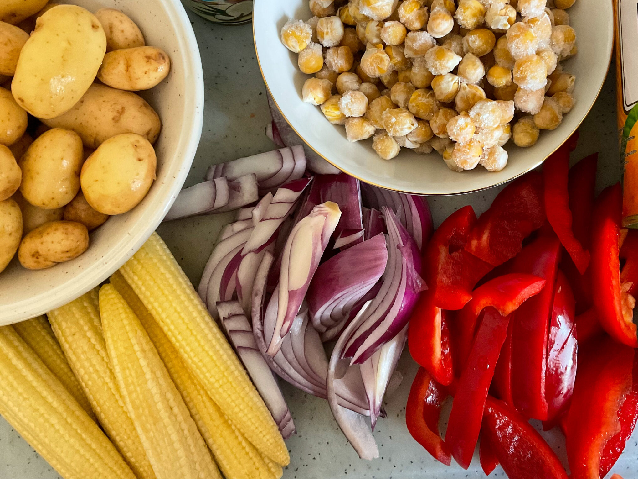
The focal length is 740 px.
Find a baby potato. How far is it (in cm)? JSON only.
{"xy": [109, 116], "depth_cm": 28.8}
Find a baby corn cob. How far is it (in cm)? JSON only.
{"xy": [202, 345], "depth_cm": 29.8}
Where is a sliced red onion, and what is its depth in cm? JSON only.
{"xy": [336, 402], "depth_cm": 31.3}
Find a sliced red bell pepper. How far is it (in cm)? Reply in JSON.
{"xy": [533, 325], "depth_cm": 30.0}
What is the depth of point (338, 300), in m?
0.316
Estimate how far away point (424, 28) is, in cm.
29.1
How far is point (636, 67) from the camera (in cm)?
27.2
